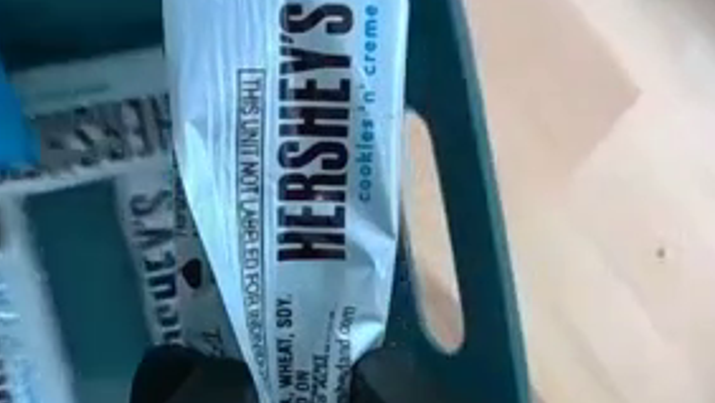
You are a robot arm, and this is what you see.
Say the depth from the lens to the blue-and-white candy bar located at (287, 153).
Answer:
9.1 centimetres
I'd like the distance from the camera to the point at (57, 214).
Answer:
18.7 centimetres
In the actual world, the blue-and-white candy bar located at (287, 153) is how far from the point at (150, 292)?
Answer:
11.5 centimetres
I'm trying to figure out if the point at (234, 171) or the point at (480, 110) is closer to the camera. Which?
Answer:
the point at (234, 171)
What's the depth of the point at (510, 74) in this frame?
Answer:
24.7 centimetres
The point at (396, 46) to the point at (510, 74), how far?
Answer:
15.9 centimetres
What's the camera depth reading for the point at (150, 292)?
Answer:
19.4 centimetres
